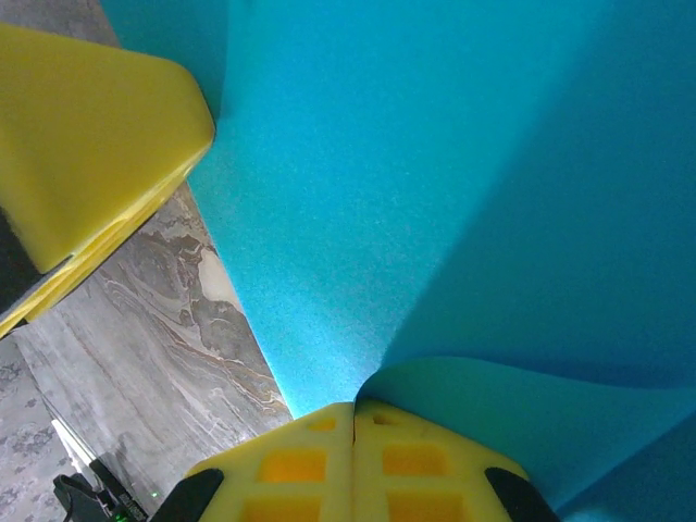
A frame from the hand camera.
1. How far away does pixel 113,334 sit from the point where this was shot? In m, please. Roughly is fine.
0.21
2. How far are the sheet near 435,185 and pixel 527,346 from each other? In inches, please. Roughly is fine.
1
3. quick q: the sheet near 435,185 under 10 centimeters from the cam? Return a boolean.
true
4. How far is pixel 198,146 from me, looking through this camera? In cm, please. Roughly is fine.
8
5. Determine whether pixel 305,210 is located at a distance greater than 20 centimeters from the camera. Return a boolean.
false
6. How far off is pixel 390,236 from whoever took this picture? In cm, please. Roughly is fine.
7
